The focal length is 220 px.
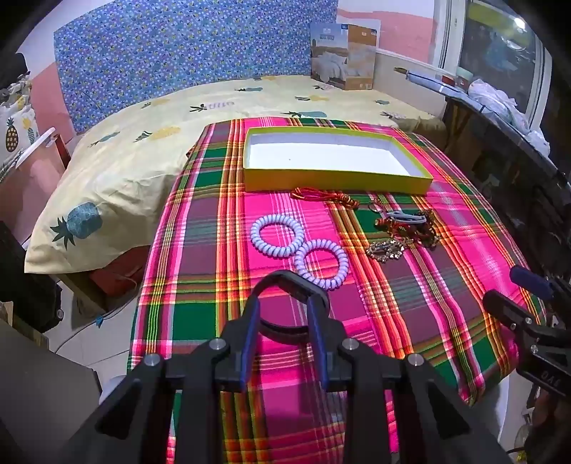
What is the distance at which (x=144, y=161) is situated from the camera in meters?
0.46

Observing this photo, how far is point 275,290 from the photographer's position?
0.610ft

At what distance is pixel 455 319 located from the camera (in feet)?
0.53

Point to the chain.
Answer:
(384, 250)

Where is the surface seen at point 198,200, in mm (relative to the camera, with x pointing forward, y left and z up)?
(256, 105, 55)

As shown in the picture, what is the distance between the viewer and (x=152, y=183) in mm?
443

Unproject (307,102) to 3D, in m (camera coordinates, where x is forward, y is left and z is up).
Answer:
(0.828, -0.113, 0.634)

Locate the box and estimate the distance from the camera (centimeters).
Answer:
(335, 184), 26.8 centimeters

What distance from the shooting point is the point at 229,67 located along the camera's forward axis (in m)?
1.05

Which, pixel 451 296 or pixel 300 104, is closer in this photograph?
pixel 451 296

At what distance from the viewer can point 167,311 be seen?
164 mm

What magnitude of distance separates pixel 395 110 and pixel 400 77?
0.43 m

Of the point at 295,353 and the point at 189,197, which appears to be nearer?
the point at 295,353

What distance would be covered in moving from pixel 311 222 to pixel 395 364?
0.607 feet

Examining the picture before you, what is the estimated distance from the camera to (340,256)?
0.20m

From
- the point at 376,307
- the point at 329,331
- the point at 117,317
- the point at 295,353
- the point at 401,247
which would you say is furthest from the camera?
the point at 117,317

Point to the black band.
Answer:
[286, 277]

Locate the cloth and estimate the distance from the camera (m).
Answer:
[428,303], 0.176 m

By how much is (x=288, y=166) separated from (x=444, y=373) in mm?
322

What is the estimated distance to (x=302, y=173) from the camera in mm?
252

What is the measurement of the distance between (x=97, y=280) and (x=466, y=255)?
3.156 ft

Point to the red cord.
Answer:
(321, 195)
